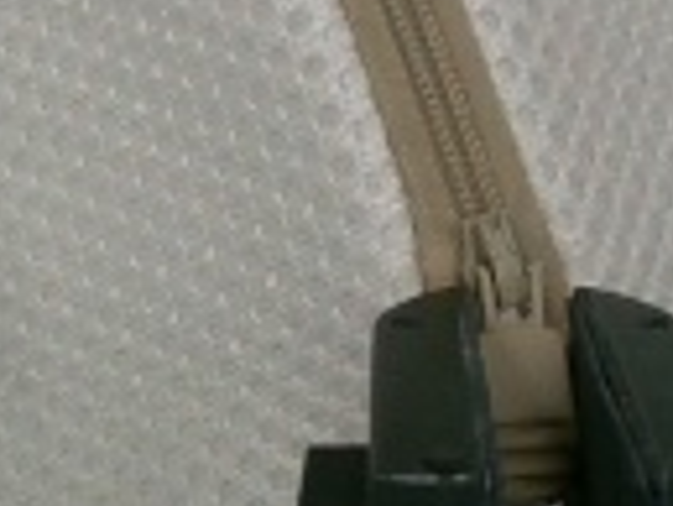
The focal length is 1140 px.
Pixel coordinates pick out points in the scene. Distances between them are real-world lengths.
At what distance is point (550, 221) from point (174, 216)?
0.119ft

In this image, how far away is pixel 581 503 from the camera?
0.090 meters

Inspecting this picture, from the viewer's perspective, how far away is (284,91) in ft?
0.351

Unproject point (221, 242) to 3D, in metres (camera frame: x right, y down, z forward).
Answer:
(-0.011, -0.001, 0.109)

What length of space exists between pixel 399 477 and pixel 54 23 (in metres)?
0.065

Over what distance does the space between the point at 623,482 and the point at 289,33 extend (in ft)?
0.172

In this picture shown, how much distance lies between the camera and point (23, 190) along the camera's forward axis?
0.380 ft

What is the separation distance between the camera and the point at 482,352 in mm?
96

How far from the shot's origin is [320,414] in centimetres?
10.5

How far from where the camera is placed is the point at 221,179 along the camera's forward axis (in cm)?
10.9

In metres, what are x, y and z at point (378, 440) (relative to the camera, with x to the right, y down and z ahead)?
(0.003, 0.013, 0.078)

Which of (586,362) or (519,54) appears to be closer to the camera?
(586,362)

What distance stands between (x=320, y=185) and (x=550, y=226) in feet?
0.077

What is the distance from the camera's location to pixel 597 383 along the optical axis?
86 millimetres

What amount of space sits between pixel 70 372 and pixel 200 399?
0.014 metres

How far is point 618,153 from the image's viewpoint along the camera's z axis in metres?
0.117

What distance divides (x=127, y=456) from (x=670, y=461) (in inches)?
2.17

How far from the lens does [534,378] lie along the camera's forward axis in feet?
0.311

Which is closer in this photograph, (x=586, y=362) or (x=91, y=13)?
(x=586, y=362)

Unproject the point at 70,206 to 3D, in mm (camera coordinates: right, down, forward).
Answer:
(-26, -4, 114)
